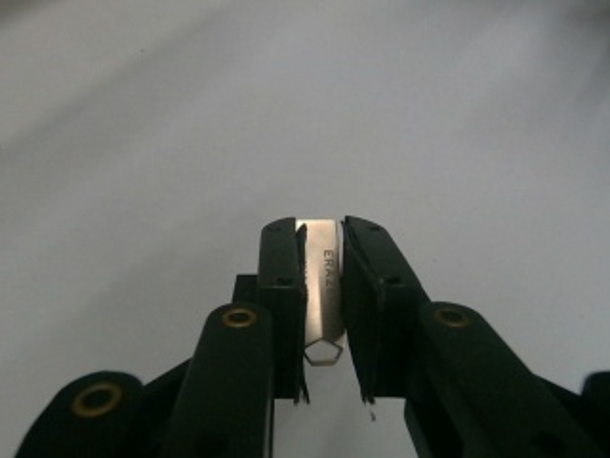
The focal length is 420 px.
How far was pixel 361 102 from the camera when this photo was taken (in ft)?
0.651

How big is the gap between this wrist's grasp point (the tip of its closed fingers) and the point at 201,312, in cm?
5.2

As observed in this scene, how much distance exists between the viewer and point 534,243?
0.591ft

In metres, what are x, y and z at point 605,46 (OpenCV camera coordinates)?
(0.171, -0.104, 0.248)

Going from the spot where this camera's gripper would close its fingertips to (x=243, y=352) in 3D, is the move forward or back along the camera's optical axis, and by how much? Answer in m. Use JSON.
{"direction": "back", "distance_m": 0.054}

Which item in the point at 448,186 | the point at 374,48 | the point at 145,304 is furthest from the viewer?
the point at 374,48

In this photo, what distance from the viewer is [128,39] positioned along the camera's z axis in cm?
19.1

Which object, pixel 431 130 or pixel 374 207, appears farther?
pixel 431 130

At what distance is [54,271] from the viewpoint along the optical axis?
5.44 inches

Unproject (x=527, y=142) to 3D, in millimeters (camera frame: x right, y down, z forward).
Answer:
(106, -42, 205)

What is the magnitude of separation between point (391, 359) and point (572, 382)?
0.398 ft

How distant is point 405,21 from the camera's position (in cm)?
23.0

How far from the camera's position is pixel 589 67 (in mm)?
238

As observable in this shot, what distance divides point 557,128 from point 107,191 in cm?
21.2

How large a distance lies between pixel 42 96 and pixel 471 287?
7.64 inches

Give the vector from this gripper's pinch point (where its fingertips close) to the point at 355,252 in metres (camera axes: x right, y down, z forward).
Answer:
(0.008, -0.003, -0.031)

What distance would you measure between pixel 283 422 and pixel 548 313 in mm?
111

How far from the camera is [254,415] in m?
0.050

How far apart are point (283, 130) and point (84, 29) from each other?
10.8 centimetres

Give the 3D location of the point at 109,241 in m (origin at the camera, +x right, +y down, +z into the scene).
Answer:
(-0.072, 0.005, 0.147)

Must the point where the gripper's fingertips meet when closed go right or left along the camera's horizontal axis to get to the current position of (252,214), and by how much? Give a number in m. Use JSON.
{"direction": "left", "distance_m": 0.023}

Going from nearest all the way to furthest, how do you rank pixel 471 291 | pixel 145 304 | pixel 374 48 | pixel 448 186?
pixel 145 304 < pixel 471 291 < pixel 448 186 < pixel 374 48

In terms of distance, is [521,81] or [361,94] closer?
[361,94]

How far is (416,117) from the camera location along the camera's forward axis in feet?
0.658

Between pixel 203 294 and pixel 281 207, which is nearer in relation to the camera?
pixel 203 294

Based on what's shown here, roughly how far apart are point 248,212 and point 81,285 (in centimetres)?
6.6

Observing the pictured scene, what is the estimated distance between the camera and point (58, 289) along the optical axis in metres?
0.136
